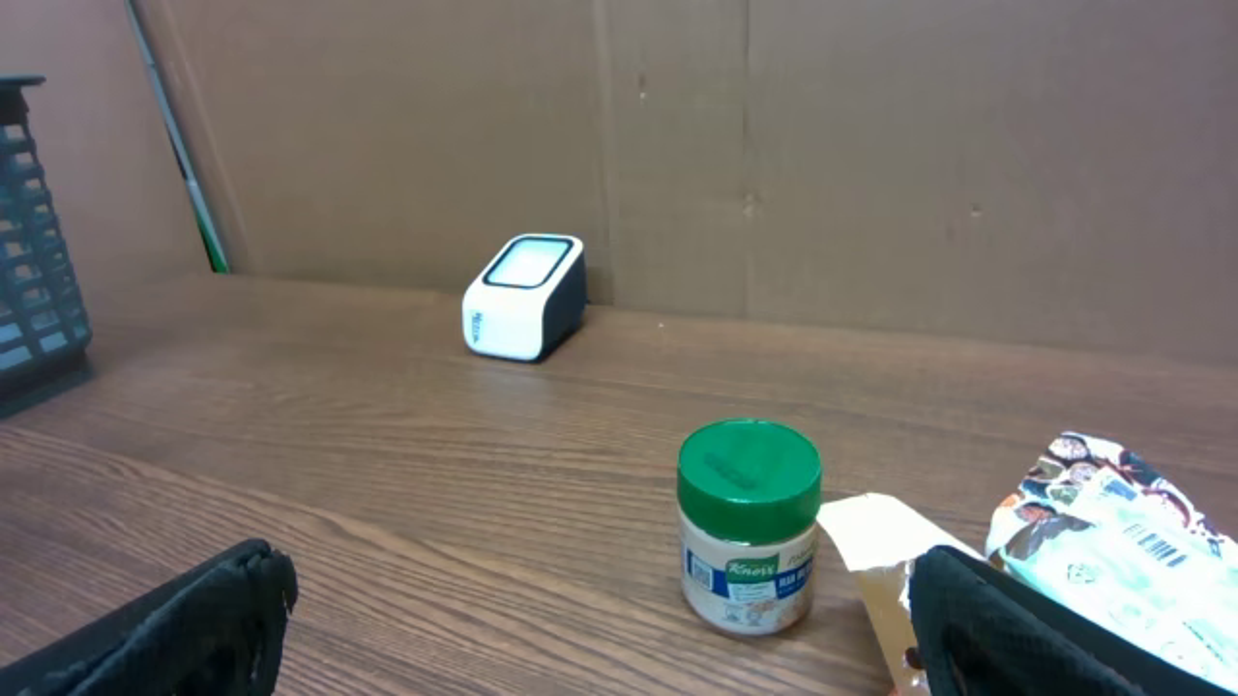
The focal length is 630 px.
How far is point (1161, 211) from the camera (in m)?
0.469
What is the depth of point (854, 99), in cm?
52.0
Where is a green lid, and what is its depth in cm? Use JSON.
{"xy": [749, 463], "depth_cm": 28.6}
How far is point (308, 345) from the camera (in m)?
0.665
